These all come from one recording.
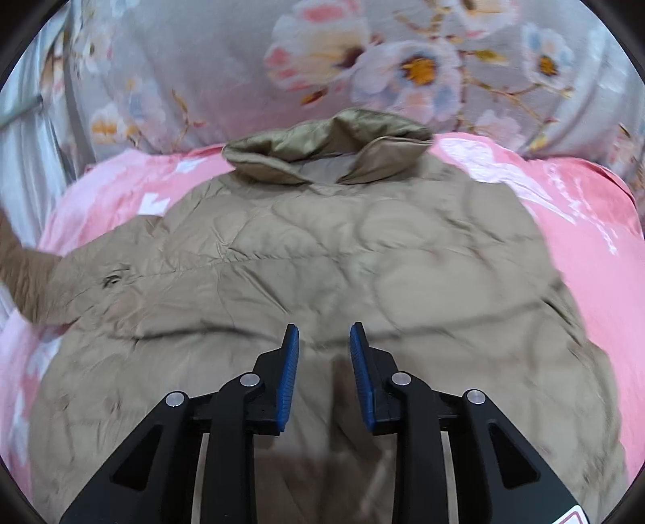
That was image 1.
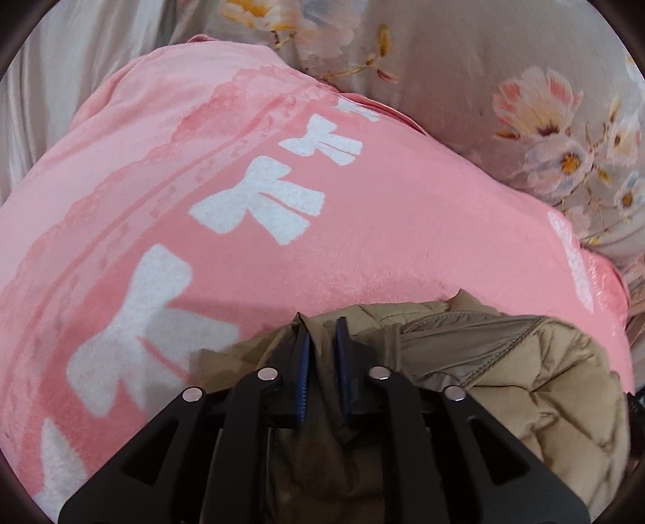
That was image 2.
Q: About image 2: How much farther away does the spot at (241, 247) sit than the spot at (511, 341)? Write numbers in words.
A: Five centimetres.
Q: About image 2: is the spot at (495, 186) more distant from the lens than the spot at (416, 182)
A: Yes.
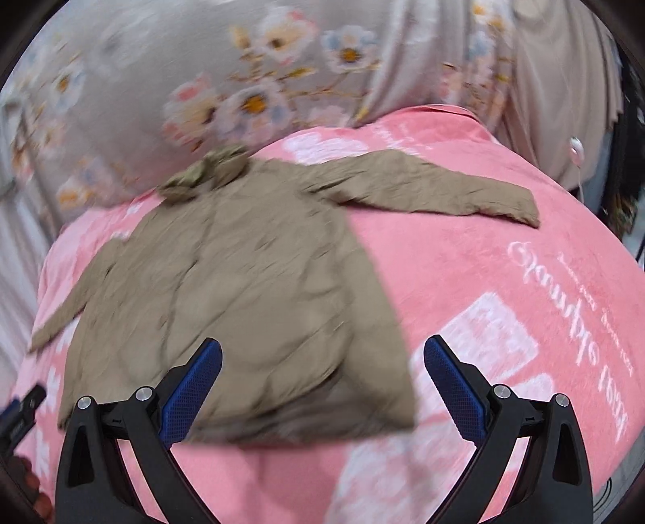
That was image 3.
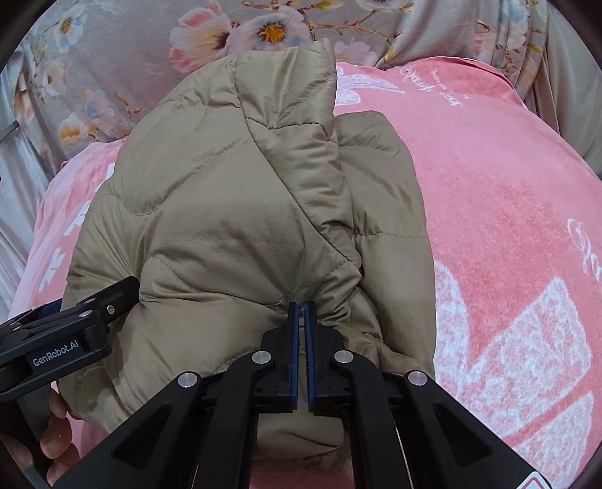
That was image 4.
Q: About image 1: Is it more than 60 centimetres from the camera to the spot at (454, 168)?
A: No.
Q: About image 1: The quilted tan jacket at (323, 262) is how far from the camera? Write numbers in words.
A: Nineteen centimetres.
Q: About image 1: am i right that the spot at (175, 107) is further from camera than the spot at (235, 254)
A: Yes.
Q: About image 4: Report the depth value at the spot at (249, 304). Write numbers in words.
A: Ten centimetres.
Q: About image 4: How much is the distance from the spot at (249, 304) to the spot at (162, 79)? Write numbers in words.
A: Sixty-eight centimetres.
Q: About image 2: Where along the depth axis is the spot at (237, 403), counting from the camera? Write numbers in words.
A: Six centimetres.
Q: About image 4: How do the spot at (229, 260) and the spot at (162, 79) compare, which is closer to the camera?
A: The spot at (229, 260).
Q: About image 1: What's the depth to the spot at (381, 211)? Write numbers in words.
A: Twenty-two centimetres.
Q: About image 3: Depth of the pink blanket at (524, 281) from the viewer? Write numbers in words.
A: Twenty-four centimetres.
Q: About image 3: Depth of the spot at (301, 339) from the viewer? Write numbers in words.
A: Twenty-two centimetres.
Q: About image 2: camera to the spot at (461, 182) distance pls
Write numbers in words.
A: Thirty-three centimetres.
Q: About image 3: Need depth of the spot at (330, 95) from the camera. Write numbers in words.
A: Sixty-one centimetres.
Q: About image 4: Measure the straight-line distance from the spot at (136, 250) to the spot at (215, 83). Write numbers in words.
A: Thirteen centimetres.
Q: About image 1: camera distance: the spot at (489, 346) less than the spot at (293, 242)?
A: Yes.
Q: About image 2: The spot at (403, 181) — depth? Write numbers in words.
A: Twenty-nine centimetres.
